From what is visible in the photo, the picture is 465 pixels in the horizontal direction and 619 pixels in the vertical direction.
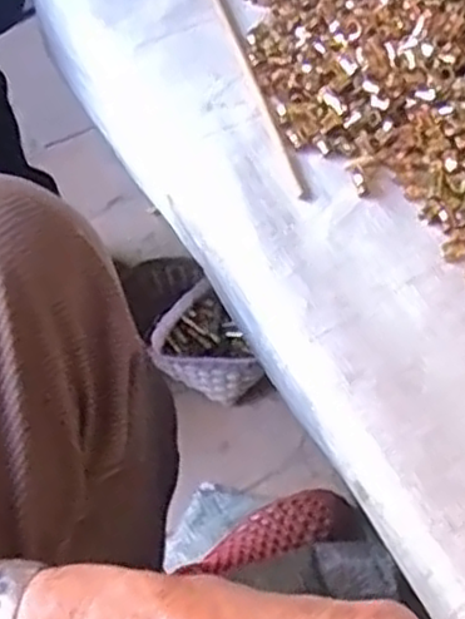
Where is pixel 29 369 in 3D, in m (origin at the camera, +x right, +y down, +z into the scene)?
(-0.087, 0.025, 0.375)

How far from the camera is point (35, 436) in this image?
387 millimetres

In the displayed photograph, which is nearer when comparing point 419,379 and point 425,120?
point 419,379

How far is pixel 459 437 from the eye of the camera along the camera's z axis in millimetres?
380

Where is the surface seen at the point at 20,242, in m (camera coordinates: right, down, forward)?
(-0.088, -0.028, 0.365)

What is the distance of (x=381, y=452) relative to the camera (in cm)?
37.6

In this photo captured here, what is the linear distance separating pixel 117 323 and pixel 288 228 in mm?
99

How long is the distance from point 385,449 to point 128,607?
0.157 metres

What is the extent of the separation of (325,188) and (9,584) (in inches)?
10.06

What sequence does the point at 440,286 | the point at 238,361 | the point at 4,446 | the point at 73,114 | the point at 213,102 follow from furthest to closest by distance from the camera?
the point at 73,114, the point at 238,361, the point at 213,102, the point at 440,286, the point at 4,446

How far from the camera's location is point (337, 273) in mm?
422

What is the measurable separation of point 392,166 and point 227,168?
0.088 m

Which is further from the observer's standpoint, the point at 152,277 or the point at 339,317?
the point at 152,277

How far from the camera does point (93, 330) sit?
1.289 feet

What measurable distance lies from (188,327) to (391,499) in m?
0.505

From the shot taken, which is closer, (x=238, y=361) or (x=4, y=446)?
(x=4, y=446)

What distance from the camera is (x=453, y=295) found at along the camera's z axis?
1.370 feet

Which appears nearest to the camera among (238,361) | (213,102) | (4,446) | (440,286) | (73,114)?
(4,446)

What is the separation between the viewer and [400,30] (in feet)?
1.527

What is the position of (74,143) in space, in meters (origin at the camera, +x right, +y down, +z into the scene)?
(-0.184, -0.195, 1.014)

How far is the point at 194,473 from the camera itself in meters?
0.827

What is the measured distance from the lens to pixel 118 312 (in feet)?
1.318

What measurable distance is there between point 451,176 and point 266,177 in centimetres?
9.8
